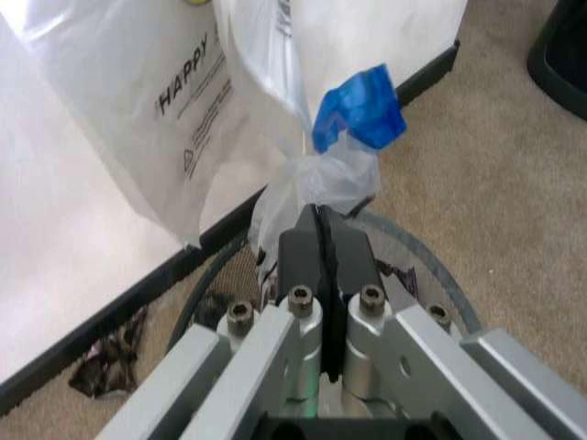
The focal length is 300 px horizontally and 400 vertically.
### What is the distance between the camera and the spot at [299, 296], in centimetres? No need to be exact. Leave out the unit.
9

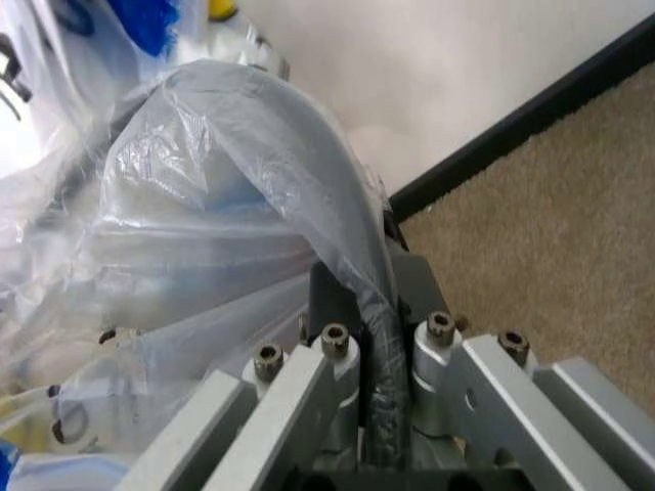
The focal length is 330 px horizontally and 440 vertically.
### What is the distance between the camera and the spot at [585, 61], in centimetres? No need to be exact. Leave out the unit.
38

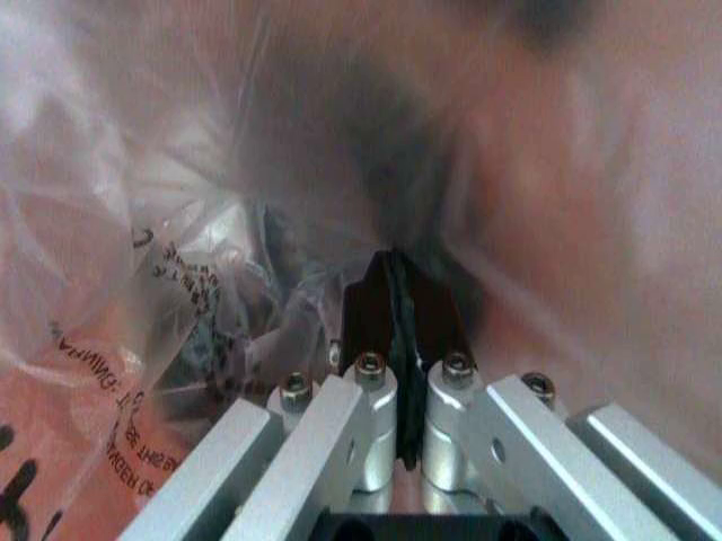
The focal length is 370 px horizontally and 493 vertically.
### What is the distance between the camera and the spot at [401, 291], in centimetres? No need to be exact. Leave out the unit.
12

